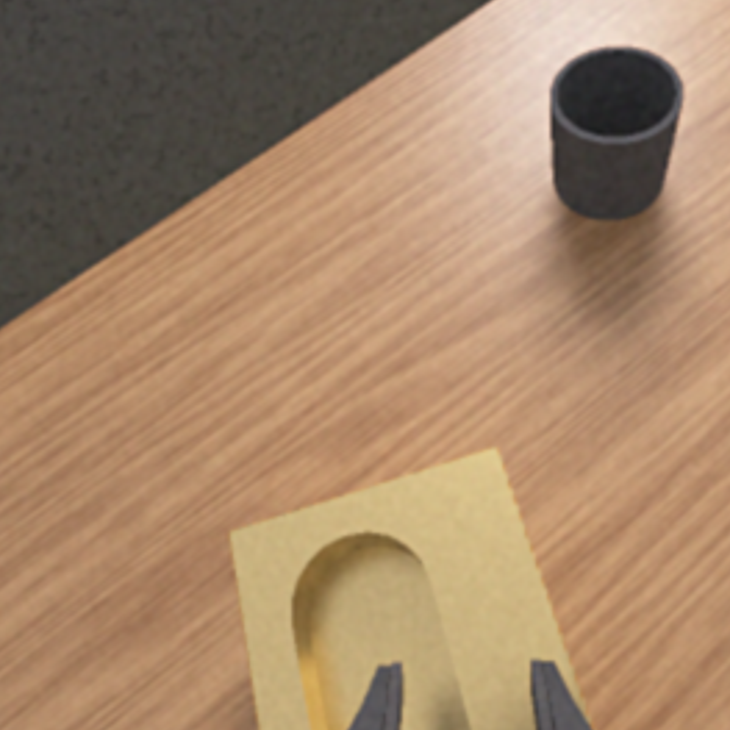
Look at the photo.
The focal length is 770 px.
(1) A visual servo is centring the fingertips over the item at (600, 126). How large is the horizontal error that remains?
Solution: 19.4 centimeters
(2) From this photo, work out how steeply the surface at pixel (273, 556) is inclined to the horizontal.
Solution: 0°
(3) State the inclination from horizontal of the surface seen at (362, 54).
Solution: 90°
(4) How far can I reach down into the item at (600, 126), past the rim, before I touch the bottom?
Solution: 4.1 centimeters
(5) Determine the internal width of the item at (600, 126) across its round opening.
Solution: 4.0 centimeters
